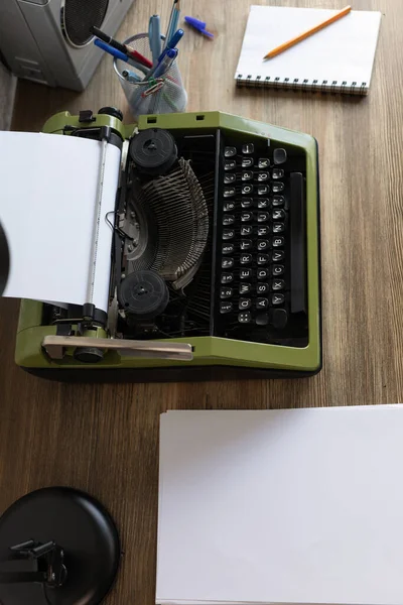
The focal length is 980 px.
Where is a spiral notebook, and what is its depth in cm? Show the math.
Location: (311, 54)
Edges: (242, 49), (375, 50)
Apparent size = √((375 − 242)² + (50 − 49)²) = 133 px
Real size ≈ 18.9 cm
Depth = focal length × real size / apparent size = 980 × 18.9 / 133 = 139.3 cm
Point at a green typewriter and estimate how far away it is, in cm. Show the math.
Location: (194, 256)
Edges: (89, 380), (291, 132)
Apparent size = √((291 − 89)² + (380 − 132)²) = 320 px
Real size ≈ 39.7 cm
Depth = focal length × real size / apparent size = 980 × 39.7 / 320 = 121.6 cm
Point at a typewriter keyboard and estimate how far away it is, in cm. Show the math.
Location: (261, 244)
Edges: (259, 139), (263, 341)
Apparent size = √((263 − 259)² + (341 − 139)²) = 202 px
Real size ≈ 25.4 cm
Depth = focal length × real size / apparent size = 980 × 25.4 / 202 = 123.2 cm
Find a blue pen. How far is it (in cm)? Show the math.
Location: (154, 37)
Edges: (154, 15), (155, 63)
Apparent size = √((155 − 154)² + (63 − 15)²) = 48 px
Real size ≈ 6.1 cm
Depth = focal length × real size / apparent size = 980 × 6.1 / 48 = 124.5 cm
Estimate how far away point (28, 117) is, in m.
1.407
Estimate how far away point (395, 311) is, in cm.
127.8
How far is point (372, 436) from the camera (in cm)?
122.1
